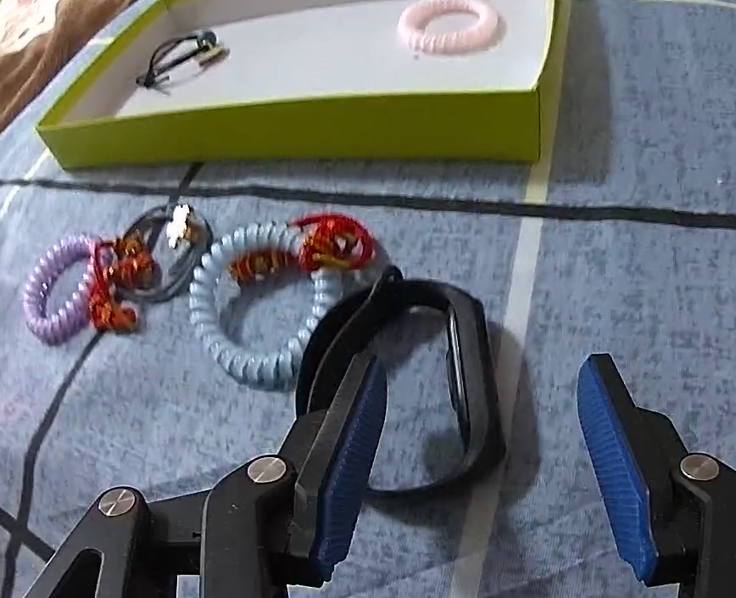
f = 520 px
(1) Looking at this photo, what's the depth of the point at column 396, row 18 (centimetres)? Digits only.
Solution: 26.0
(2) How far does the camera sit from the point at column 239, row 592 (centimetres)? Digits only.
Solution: 5.9
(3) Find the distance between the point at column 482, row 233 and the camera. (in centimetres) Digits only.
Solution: 16.7
